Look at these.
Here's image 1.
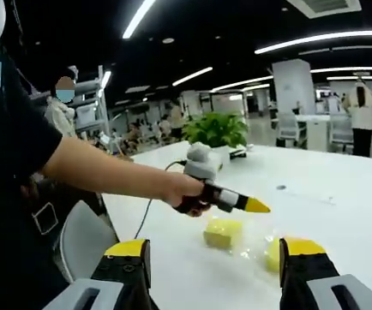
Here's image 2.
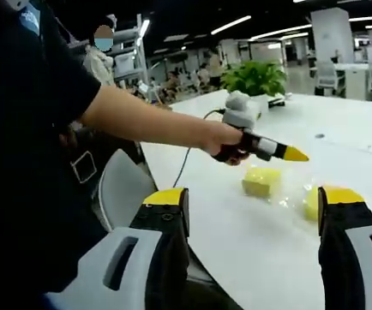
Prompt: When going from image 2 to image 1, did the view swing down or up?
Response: Up.

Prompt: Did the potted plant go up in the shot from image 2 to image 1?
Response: No.

